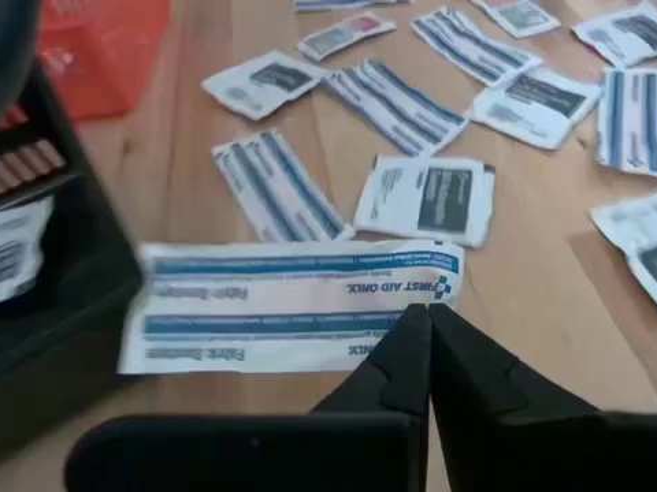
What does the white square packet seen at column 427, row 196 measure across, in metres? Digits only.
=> 0.057
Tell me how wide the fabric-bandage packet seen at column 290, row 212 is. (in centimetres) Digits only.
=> 3.5
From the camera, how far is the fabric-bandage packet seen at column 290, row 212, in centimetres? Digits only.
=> 19.8
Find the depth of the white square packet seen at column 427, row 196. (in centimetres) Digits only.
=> 19.6
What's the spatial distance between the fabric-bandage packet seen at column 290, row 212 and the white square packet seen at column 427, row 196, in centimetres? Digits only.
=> 6.1
